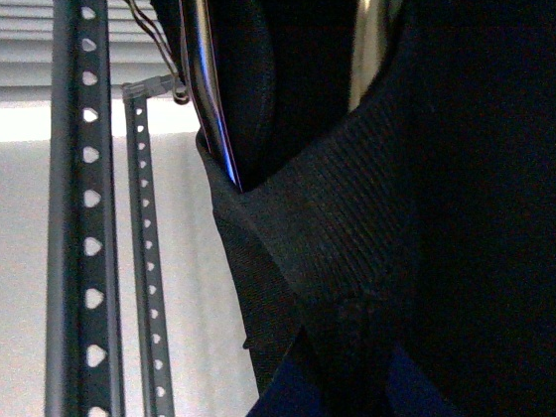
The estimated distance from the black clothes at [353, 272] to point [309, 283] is 0.8 centimetres.
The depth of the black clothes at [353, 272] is 6.3 centimetres.
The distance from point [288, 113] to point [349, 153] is 7.1 centimetres.
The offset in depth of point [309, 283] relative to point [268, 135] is -6.1 centimetres.
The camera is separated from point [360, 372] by 6.4 centimetres.
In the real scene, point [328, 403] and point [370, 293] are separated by 1.8 centimetres, point to point.
